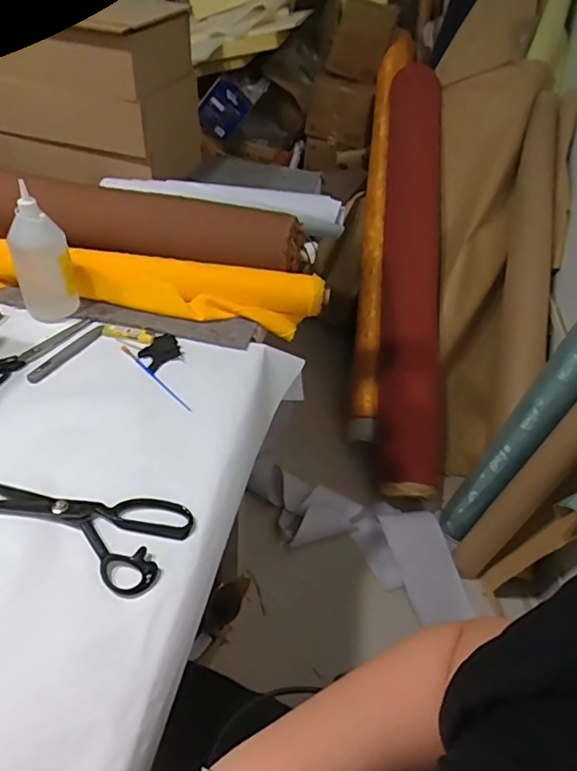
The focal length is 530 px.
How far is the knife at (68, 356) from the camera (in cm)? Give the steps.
Edge pixels: (28, 381), (103, 327)
True size parallel to the image plane ~ 13.2 cm
Size in the image = sqrt((103 - 28)**2 + (381 - 327)**2) = 92 px
Distance from the camera = focal length * true size / size in the image = 530 * 13.2 / 92 = 76.0 cm
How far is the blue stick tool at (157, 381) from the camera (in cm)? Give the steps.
Edge pixels: (121, 346), (190, 412)
True size parallel to the image plane ~ 13.2 cm
Size in the image = sqrt((190 - 121)**2 + (412 - 346)**2) = 95 px
Distance from the camera = focal length * true size / size in the image = 530 * 13.2 / 95 = 73.6 cm
